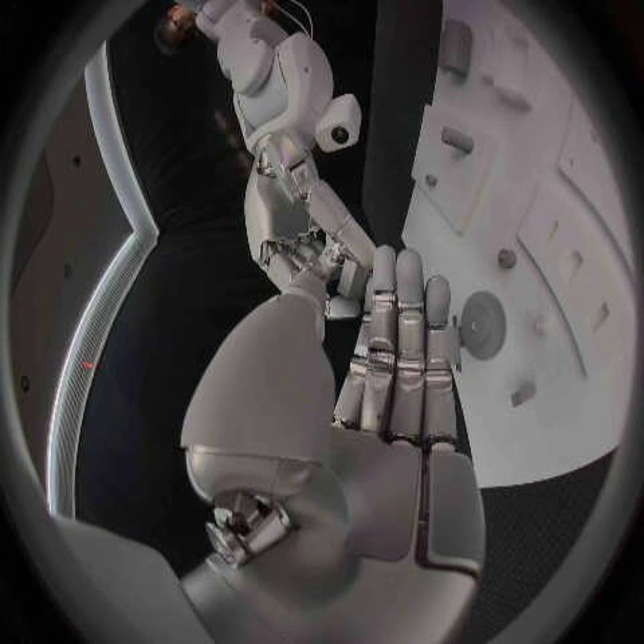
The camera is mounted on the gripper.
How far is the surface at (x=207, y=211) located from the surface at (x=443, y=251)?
65.1 inches
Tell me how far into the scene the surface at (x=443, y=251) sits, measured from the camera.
8.9 inches
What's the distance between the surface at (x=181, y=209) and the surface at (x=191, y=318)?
38.7 inches
